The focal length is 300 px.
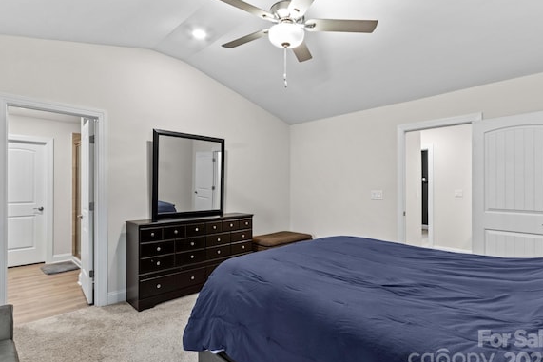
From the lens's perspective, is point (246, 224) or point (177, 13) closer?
point (177, 13)

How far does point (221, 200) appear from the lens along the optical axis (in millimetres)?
4234

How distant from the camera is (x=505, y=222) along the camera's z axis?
3.09 m

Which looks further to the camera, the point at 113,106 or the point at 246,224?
the point at 246,224

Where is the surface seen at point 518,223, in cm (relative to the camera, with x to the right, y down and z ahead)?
(247, 43, 300)

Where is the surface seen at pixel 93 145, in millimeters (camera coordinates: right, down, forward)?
(-1979, -391, 3345)

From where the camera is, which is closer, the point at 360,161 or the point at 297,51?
the point at 297,51

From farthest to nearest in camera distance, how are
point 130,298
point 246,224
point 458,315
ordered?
point 246,224, point 130,298, point 458,315

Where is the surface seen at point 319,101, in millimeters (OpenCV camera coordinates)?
(705, -1161, 4374)

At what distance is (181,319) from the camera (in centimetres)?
292

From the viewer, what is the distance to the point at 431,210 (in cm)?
570

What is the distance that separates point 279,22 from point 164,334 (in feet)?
8.92

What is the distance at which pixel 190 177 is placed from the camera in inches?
154

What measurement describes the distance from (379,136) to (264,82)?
1774 mm

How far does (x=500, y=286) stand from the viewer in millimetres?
1471

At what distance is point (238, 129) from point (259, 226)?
1.58 meters

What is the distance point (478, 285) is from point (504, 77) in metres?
2.63

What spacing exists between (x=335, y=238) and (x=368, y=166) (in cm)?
197

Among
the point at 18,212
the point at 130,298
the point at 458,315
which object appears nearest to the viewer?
the point at 458,315

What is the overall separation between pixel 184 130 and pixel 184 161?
1.42 ft

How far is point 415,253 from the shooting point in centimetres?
223

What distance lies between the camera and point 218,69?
13.3 ft

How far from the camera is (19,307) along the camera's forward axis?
3.25 metres
